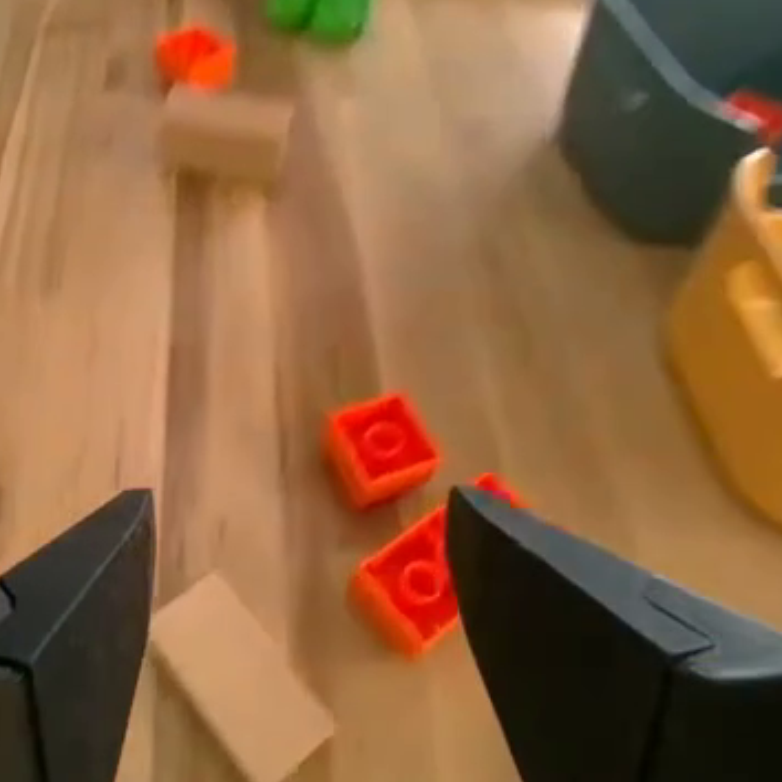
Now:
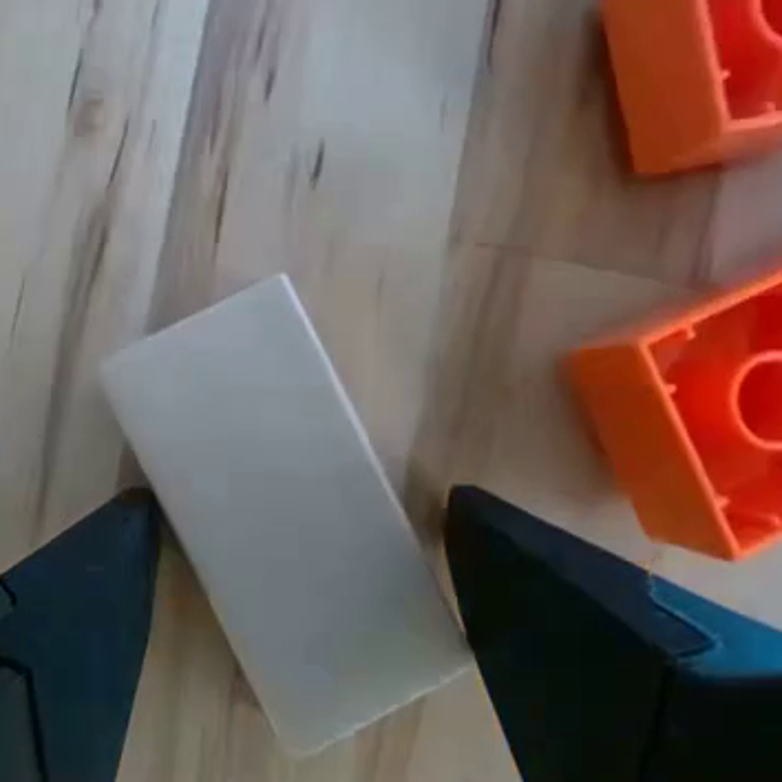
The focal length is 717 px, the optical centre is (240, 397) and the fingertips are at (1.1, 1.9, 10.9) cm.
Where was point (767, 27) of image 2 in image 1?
[373, 448]
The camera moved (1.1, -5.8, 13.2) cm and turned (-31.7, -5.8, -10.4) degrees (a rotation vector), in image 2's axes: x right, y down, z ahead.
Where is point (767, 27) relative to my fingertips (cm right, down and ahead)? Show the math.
Same point in image 1: (373, 448)
Lens distortion: small
Without the rotation = (373, 448) rotated by (31.7, 5.8, 10.4) degrees = (498, 56)
Shift in x = 498 - 767 = -269 px
Pixels from centre = 498 - 240 = 258 px
Depth = (focal length * move right - pixels from centre * move ahead) / shift = (717 * 1.1 - 258 * 13.2) / (-269) = (788.7 - 3405.6) / (-269) = -2616.9 / (-269) = 9.7 cm
Right of the camera: about 7.3 cm
Down from the camera: about -5.1 cm
From the fingertips = (right, down, depth) - fingertips = (7.3, -5.1, 9.7) - (1.1, 1.9, 10.9) = (6.2, -7.0, -1.2) cm
Is that point where the fingertips would close? no
